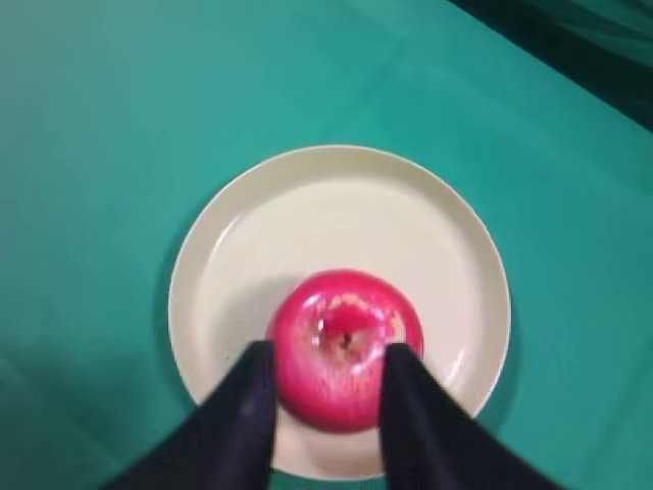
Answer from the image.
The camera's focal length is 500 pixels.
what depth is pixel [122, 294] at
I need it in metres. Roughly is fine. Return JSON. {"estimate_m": 0.29}
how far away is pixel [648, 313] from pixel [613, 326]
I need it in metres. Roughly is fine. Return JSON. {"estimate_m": 0.02}
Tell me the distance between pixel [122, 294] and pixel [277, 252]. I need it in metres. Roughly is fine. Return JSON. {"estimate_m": 0.09}
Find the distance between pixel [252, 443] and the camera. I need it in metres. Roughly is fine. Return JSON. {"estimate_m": 0.09}
